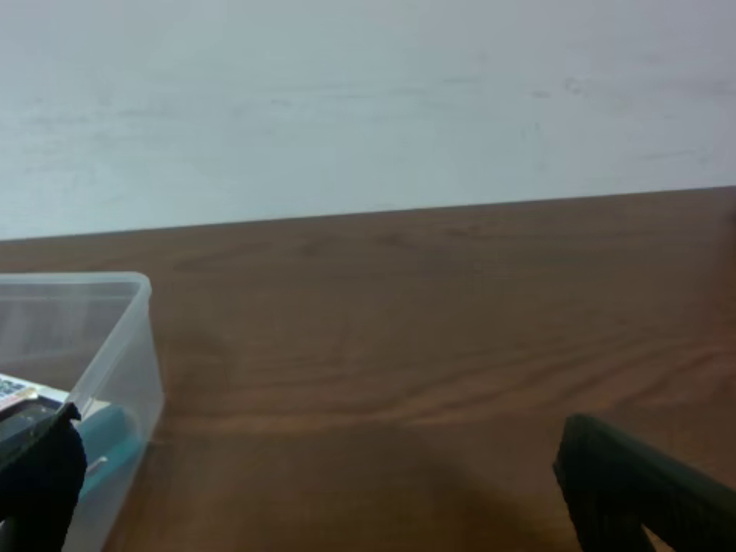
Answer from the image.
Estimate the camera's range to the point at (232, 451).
30.6 centimeters
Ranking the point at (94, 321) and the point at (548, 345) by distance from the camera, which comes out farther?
the point at (548, 345)
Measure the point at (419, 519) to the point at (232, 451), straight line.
12.0 centimeters
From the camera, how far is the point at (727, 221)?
58.3 centimeters
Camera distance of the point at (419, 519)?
26.8 centimeters
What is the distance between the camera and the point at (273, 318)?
43.2 centimeters
